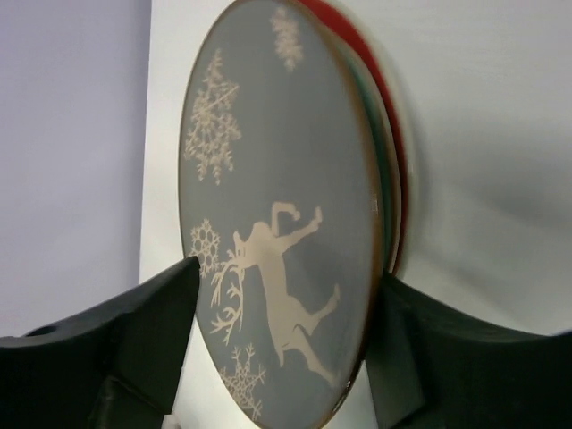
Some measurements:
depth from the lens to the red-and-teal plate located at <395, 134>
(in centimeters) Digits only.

16.2

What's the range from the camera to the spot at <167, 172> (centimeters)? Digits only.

37.0

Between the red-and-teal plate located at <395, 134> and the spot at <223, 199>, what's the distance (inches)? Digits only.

4.3

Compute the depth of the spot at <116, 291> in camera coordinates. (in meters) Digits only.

0.506

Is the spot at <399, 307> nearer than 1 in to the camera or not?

No

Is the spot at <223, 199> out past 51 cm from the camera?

No

